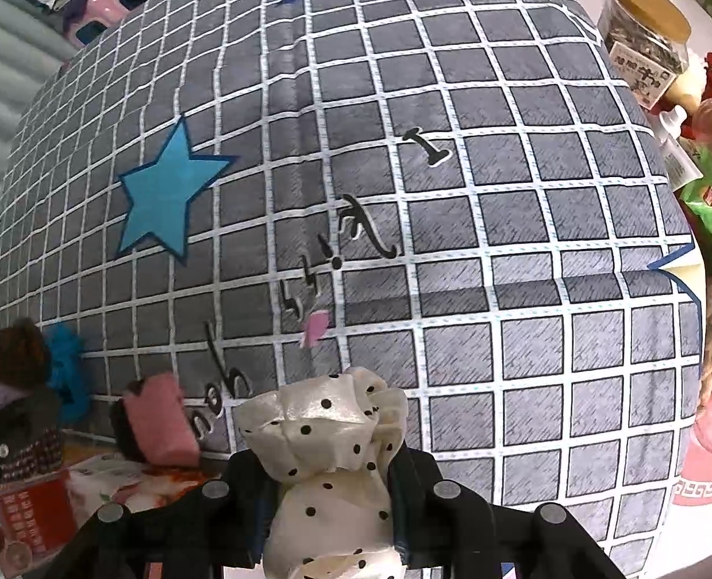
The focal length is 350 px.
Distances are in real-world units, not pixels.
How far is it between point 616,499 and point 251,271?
0.925 feet

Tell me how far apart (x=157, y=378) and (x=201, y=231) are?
10.8cm

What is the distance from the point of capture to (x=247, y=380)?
0.696ft

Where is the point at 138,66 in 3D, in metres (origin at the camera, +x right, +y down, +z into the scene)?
(-0.232, -0.260, 0.284)

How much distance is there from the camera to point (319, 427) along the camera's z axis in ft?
0.256

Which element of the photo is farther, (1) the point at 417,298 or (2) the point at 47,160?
(2) the point at 47,160

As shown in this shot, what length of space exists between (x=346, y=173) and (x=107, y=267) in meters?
0.220

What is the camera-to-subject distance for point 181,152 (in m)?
0.250

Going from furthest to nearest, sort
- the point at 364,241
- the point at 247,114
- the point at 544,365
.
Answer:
1. the point at 247,114
2. the point at 364,241
3. the point at 544,365

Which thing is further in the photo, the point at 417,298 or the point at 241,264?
the point at 241,264

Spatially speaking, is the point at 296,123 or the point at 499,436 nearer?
the point at 499,436

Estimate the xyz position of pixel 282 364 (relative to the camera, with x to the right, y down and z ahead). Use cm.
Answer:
(-4.4, 4.5, 20.8)

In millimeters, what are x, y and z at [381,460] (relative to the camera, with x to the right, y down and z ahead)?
(7, 45, 86)

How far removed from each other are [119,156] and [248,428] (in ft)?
1.055

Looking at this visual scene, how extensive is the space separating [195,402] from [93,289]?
155 millimetres

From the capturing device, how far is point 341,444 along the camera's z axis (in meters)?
0.078

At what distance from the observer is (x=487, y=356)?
0.183 m

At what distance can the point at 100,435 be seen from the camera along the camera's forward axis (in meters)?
0.241

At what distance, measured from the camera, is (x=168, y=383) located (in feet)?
0.683

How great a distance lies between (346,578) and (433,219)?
17.9 centimetres

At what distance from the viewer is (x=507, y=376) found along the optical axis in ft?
0.589

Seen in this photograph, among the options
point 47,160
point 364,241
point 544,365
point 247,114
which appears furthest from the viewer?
point 47,160

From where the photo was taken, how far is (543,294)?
0.587ft
